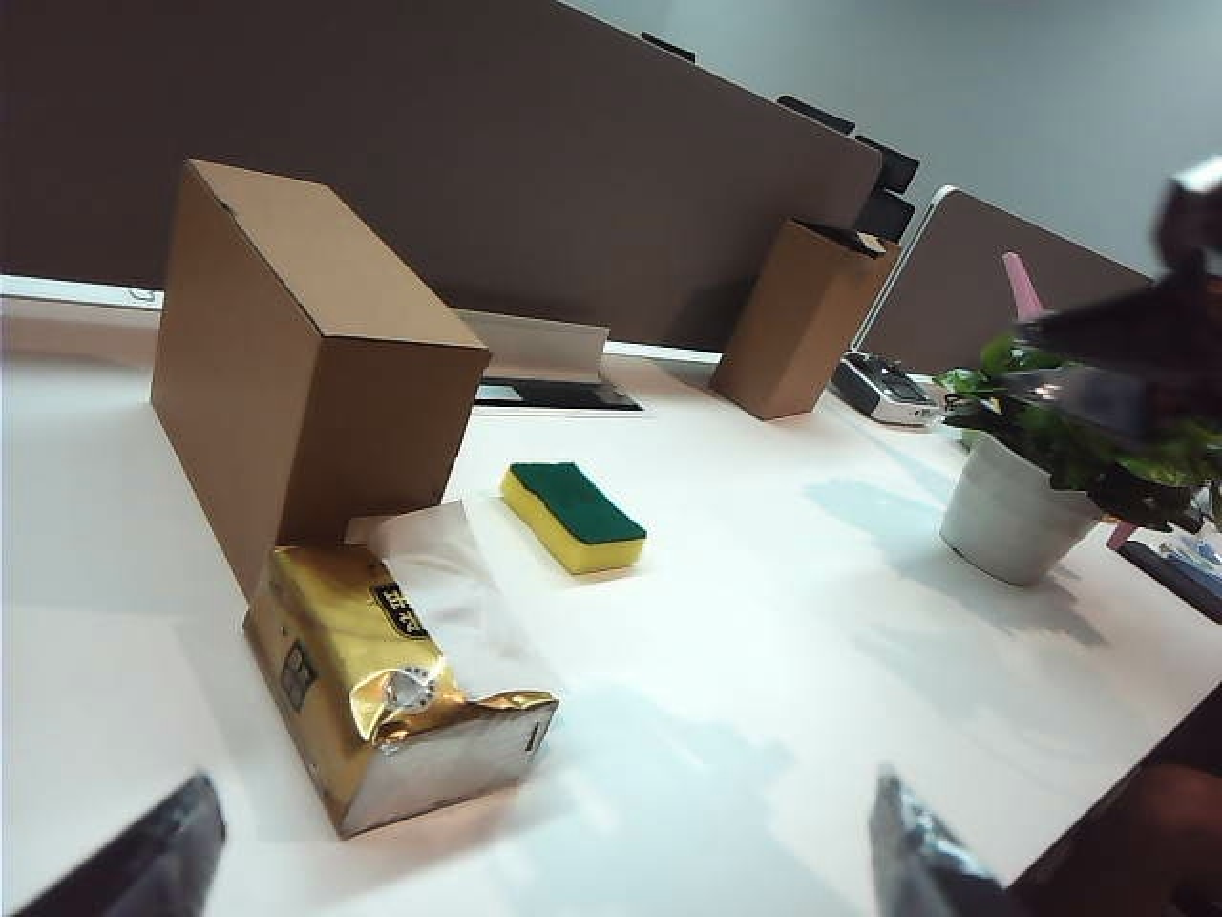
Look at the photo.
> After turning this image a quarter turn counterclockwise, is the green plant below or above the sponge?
Above
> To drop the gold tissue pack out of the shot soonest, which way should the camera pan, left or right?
Right
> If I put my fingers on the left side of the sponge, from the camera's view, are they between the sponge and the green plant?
No
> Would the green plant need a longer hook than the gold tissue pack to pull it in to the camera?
Yes
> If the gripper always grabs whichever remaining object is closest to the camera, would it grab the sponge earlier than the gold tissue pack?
No
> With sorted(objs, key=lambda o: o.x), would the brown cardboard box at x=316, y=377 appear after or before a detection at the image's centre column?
Before
